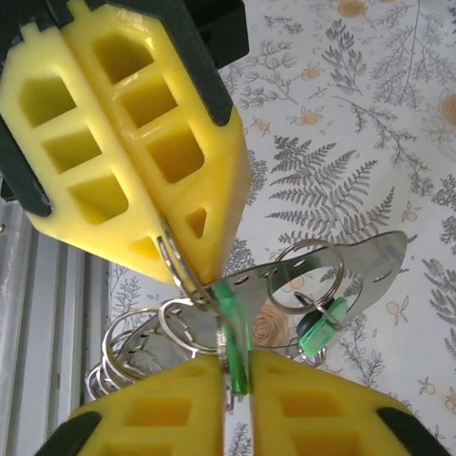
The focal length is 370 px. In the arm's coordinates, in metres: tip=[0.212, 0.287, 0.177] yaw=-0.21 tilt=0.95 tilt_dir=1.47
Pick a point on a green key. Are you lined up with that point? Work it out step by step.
Green key: at (232, 314)
Spot straight below the gripper: (273, 405)
Gap right in the image ≈ 0.001 m
Gap up in the image ≈ 0.009 m
Image right, in the arm's axes = (cos(yaw), sin(yaw)) = (cos(-0.21), sin(-0.21)) = (0.978, -0.208)
Image up, in the arm's axes = (-sin(yaw), cos(yaw)) = (0.208, 0.978)
Move = gap right · image right + gap up · image up = 0.001 · (0.978, -0.208) + 0.009 · (0.208, 0.978) = (0.003, 0.009) m
New position = tip + move = (0.212, 0.287) + (0.003, 0.009) = (0.215, 0.296) m
Distance to move = √(0.003² + 0.009²) = 0.009 m
Lined up (within 0.02 m)? 0.009 < 0.02, so yes
